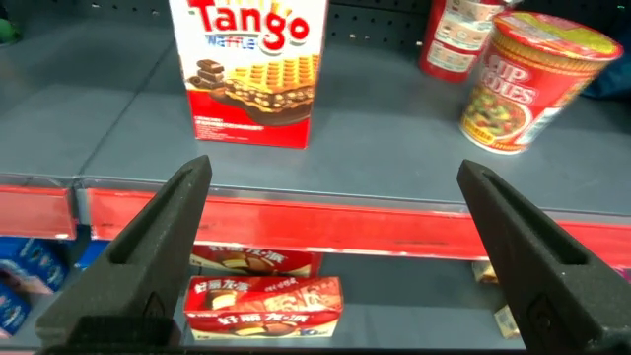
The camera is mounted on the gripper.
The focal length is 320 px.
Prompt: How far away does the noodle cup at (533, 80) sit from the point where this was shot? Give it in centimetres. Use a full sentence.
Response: The camera sees the noodle cup at (533, 80) at a depth of 26.4 centimetres.

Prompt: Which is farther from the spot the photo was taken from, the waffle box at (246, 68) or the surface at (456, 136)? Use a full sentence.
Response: Comparing the surface at (456, 136) and the waffle box at (246, 68), the more distant object is the surface at (456, 136).

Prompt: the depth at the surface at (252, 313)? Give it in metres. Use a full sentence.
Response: The surface at (252, 313) has a depth from the camera of 0.524 metres.

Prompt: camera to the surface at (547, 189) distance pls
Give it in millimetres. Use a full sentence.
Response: Looking through the camera, the surface at (547, 189) is about 295 millimetres away.

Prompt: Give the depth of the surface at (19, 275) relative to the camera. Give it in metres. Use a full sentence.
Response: From the viewpoint of this photo, the surface at (19, 275) is 0.542 metres away.

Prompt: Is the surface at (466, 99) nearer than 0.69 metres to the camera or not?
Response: yes

